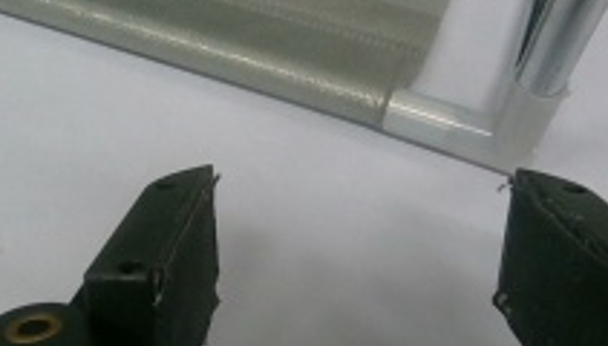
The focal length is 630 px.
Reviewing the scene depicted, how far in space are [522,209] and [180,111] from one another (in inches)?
3.70

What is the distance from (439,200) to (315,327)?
43 millimetres

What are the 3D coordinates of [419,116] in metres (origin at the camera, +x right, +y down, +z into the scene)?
(0.027, -0.013, 0.149)

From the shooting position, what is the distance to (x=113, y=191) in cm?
14.4

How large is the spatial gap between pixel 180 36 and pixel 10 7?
2.03 inches

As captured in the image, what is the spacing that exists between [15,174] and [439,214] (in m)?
0.10

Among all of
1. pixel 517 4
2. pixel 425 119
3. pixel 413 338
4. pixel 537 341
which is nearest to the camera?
pixel 537 341

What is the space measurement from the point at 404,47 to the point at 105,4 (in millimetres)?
83

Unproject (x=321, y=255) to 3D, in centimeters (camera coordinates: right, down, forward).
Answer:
(0.4, 1.8, 13.6)

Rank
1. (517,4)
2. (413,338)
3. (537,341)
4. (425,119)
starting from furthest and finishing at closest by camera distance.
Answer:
1. (517,4)
2. (425,119)
3. (413,338)
4. (537,341)

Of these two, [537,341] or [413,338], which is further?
[413,338]

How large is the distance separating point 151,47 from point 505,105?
91 mm

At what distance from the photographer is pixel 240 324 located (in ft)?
0.41

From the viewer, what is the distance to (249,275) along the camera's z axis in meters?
0.13

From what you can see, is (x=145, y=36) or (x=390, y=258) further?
(x=145, y=36)

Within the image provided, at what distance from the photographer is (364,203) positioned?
144 millimetres

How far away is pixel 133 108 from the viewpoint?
15.9 centimetres

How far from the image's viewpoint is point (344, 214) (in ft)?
0.47

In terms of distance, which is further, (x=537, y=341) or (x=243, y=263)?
(x=243, y=263)

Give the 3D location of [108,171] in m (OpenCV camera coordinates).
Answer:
(-0.046, 0.000, 0.147)

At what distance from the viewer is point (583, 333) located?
0.08 m

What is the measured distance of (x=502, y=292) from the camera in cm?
10.1

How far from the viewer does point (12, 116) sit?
15.6cm
